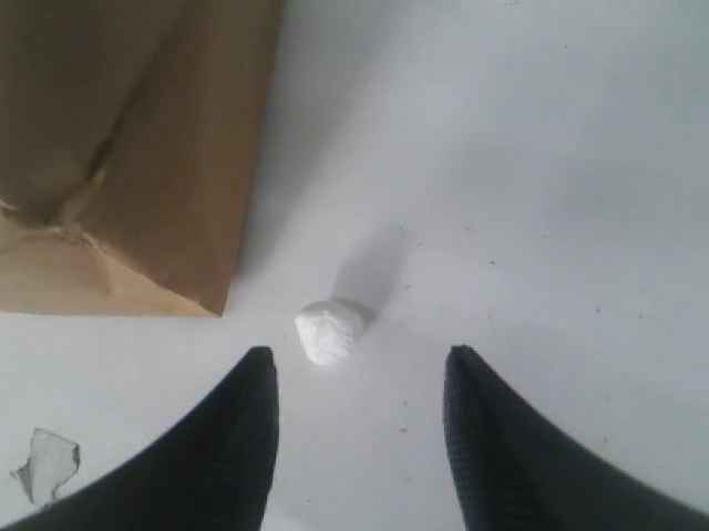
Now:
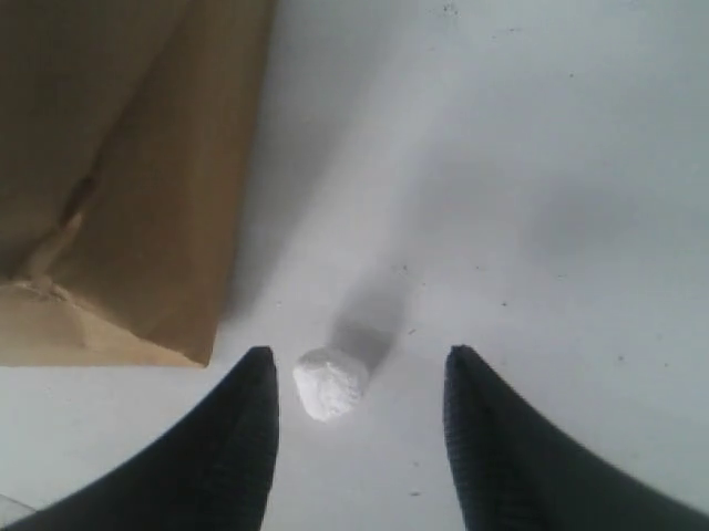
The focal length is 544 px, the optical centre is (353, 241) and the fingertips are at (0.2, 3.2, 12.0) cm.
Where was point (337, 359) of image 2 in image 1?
[335, 309]
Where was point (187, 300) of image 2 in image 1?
[200, 254]
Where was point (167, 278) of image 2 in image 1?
[182, 233]
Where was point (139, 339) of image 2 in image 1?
[157, 286]
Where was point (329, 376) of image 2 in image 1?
[327, 323]
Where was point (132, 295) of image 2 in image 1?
[151, 246]
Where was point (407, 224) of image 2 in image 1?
[406, 191]
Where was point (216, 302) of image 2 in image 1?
[228, 258]
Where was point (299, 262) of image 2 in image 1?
[306, 225]
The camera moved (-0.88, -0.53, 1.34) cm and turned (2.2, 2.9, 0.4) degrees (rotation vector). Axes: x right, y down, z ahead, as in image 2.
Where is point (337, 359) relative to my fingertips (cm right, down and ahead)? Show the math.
Same point in image 1: (335, 309)
Lens distortion: small
Without the rotation = (335, 309) rotated by (-2.2, -2.9, -0.4) degrees = (308, 331)
Shift in x = 308 - 337 = -29 px
Pixels from centre = 308 - 353 = -45 px
Depth = (focal length × move right - pixels from centre × move ahead) / shift = (544 × (-0.88) - (-45) × 1.34) / (-29) = (-478.72 - (-60.3)) / (-29) = -418.42 / (-29) = 14.4 cm
Right of the camera = (x - centre x) × depth / focal length = (337 - 353) × 14.4 / 544 = -0.4 cm
Down from the camera = (y - centre y) × depth / focal length = (359 - 241) × 14.4 / 544 = 3.1 cm
From the fingertips = (right, down, depth) - fingertips = (-0.4, 3.1, 14.4) - (0.2, 3.2, 12.0) = (-0.6, -0.1, 2.4) cm
Would closing now pinch that exact spot? no
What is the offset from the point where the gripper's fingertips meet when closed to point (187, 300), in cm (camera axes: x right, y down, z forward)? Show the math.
Same point in image 1: (200, 254)
Lens distortion: small
Without the rotation = (200, 254) rotated by (-2.2, -2.9, -0.4) degrees = (170, 276)
Shift in y = 276 - 300 = -24 px
Pixels from centre = 276 - 241 = 35 px
Depth = (focal length × move down - pixels from centre × move ahead) / shift = (544 × (-0.53) - 35 × 1.34) / (-24) = (-288.32 - 46.9) / (-24) = -335.22 / (-24) = 14.0 cm
Right of the camera = (x - centre x) × depth / focal length = (187 - 353) × 14.0 / 544 = -4.3 cm
Down from the camera = (y - centre y) × depth / focal length = (300 - 241) × 14.0 / 544 = 1.5 cm
From the fingertips = (right, down, depth) - fingertips = (-4.3, 1.5, 14.0) - (0.2, 3.2, 12.0) = (-4.5, -1.7, 2.0) cm
Would closing now pinch that exact spot? no
